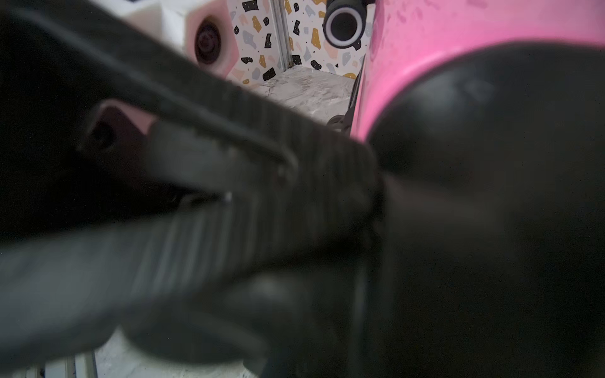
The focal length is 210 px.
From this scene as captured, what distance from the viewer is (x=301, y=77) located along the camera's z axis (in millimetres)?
674

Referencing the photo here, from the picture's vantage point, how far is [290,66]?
0.765 meters

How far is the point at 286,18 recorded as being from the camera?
68.5 centimetres

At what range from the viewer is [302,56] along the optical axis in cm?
72.6

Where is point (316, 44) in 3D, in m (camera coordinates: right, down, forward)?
(0.056, -0.418, 0.662)

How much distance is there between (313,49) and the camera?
26.74 inches

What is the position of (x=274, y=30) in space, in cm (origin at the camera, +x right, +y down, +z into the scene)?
(-7.8, -48.9, 70.2)

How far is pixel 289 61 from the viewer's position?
760 mm

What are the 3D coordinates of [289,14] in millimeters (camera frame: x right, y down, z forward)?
(-29, -514, 670)

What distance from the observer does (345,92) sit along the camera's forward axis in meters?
0.561

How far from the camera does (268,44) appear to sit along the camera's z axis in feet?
2.336

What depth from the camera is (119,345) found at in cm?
25.1
